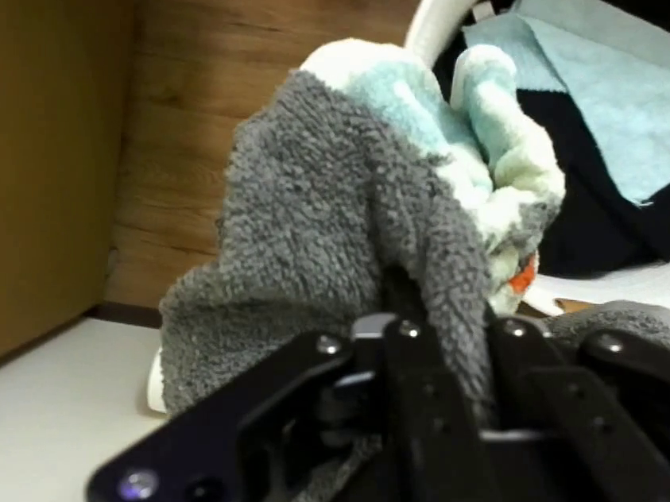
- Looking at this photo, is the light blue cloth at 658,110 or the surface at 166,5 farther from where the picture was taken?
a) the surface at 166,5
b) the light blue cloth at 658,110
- a)
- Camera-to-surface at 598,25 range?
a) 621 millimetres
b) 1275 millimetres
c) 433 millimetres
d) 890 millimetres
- a)
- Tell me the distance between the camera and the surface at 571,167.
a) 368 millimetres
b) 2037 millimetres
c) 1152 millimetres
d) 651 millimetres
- d)
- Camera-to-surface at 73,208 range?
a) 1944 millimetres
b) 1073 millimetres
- b)
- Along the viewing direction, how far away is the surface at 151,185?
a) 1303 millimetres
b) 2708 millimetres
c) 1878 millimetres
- a)
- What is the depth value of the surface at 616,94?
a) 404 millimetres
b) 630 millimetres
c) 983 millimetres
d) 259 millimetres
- b)
